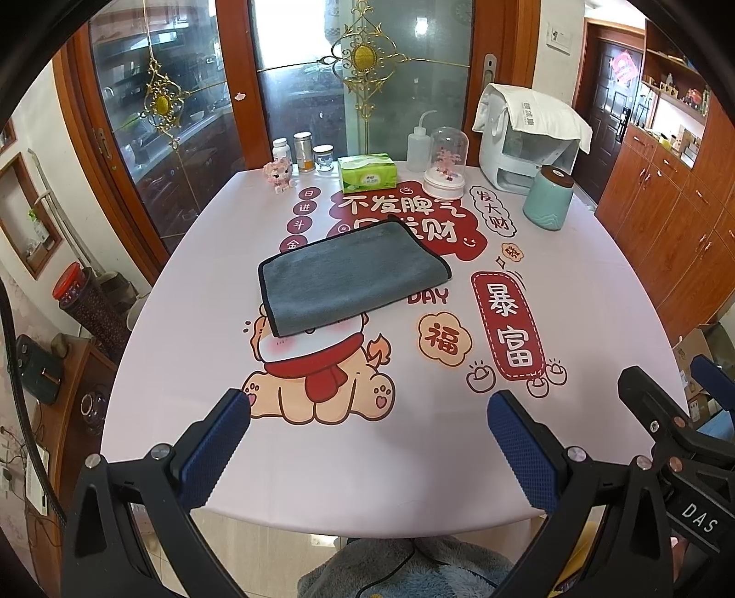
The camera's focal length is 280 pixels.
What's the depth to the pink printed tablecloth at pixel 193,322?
~42.7 centimetres.
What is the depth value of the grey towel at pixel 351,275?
~45.9 centimetres.
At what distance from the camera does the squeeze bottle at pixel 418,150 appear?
~66.7 centimetres.
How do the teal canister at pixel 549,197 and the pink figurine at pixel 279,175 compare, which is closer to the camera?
The teal canister.
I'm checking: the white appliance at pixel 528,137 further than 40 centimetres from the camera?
Yes.
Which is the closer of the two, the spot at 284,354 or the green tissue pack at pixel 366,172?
The spot at 284,354.
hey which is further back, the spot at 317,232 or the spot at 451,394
The spot at 317,232.
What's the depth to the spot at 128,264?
~106.8 centimetres.
